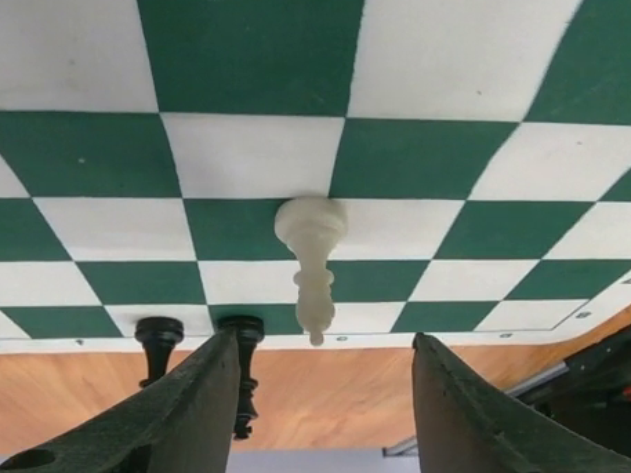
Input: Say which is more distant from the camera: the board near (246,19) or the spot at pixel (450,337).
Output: The spot at pixel (450,337)
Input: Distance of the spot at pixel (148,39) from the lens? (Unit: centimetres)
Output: Approx. 10.6 cm
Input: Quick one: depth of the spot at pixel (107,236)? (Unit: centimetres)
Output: Approx. 17.0 cm
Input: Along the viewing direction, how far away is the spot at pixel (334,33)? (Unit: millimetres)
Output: Approx. 106 mm
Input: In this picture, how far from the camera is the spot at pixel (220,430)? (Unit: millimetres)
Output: Approx. 115 mm
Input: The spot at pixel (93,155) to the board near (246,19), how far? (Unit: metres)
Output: Approx. 0.053 m
